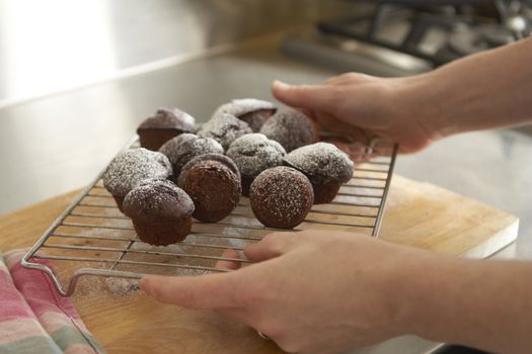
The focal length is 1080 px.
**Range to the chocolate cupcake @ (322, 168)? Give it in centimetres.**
85.0

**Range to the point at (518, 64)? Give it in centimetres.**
90.2

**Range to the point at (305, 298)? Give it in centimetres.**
69.0

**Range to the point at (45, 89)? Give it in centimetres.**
122.4

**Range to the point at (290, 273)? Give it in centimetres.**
69.6

